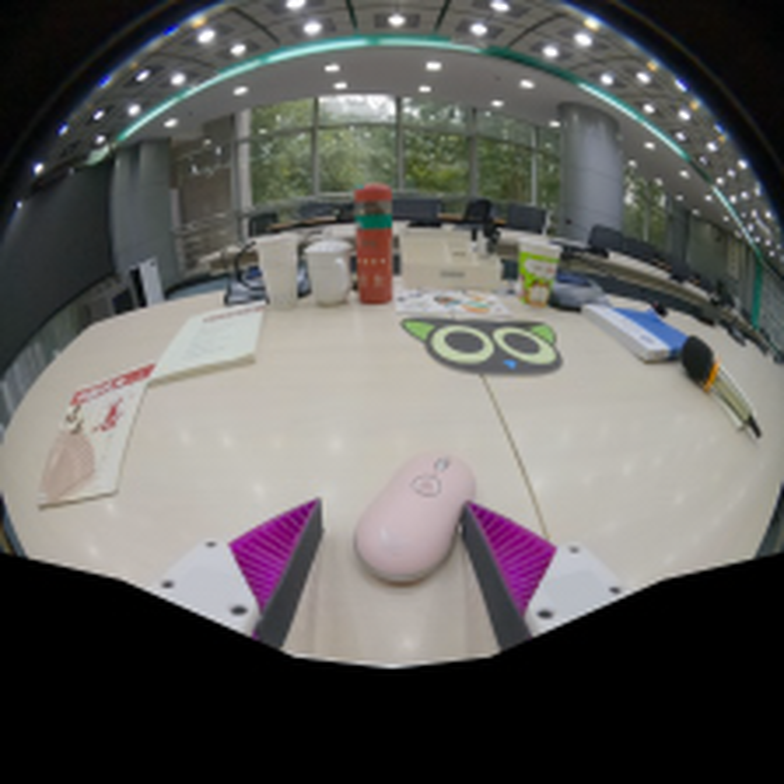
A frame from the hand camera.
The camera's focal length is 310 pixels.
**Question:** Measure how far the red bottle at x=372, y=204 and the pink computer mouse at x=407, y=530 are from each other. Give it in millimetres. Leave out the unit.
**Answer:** 482

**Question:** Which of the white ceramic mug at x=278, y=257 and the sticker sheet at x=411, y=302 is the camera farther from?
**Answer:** sticker sheet

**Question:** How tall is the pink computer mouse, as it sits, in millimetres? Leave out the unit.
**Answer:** 39

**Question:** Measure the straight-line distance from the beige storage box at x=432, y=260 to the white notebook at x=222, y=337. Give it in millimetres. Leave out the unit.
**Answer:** 456

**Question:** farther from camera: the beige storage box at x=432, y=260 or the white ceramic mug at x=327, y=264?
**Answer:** beige storage box

